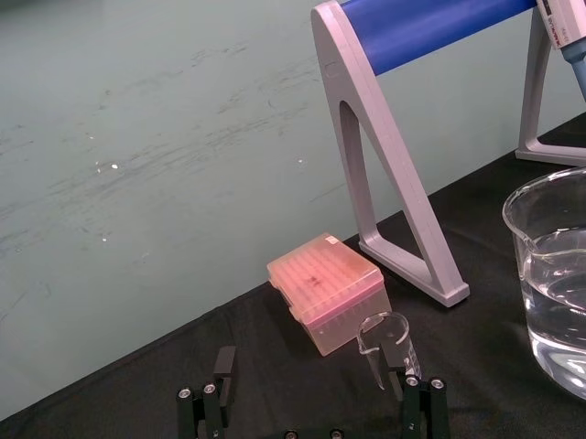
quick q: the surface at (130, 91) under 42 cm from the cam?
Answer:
no
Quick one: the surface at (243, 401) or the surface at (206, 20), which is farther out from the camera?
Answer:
surface at (206, 20)
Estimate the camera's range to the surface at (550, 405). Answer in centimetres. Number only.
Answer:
20.0
